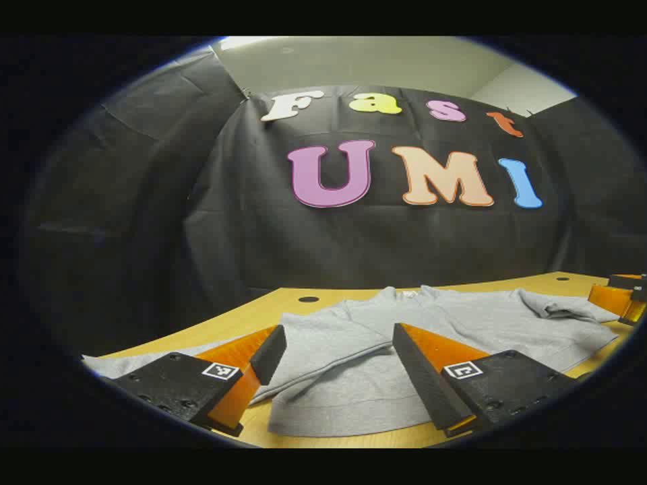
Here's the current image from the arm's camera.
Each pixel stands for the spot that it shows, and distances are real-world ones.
Any idea how far the point at <416, 164> is from the point at <271, 310>? Roughly is fine.
Answer: 67 cm.
Any idea how far the point at <423, 102> is from the point at <322, 308>? Roughly is fine.
Answer: 99 cm.
Any idea how far the point at <195, 327> is from the point at <265, 281>? Roughly is fine.
Answer: 40 cm.
Which of the two, the point at <195, 327> or the point at <322, 308>, is further from the camera?
Answer: The point at <322, 308>.
I'd like the distance from the camera to the point at <325, 278>. Roughly is fine.
Answer: 67 cm.
